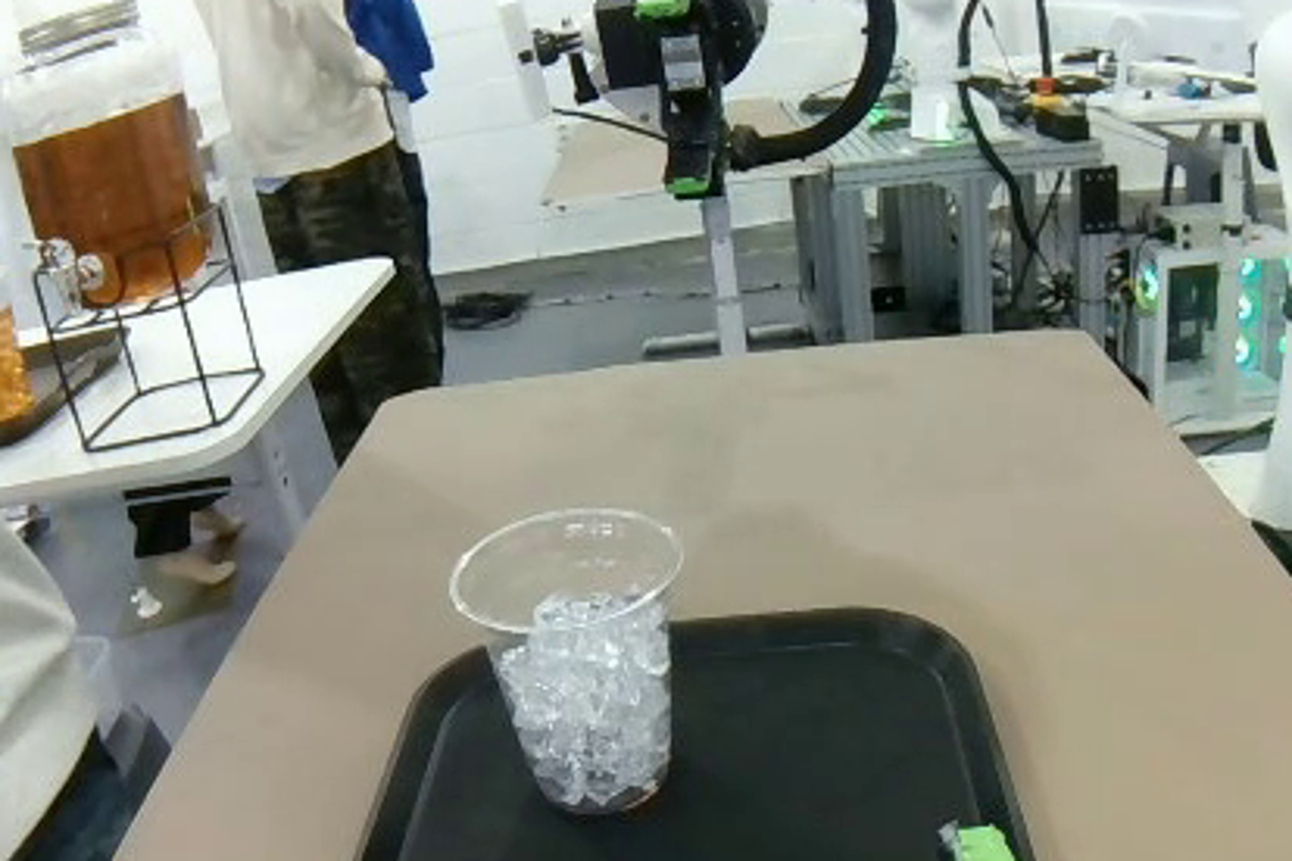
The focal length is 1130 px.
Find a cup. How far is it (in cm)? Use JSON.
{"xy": [575, 662], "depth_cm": 42.8}
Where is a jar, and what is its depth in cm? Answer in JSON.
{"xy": [117, 157], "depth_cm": 82.0}
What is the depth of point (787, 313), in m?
3.26
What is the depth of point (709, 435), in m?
0.78
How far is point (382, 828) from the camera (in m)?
0.46
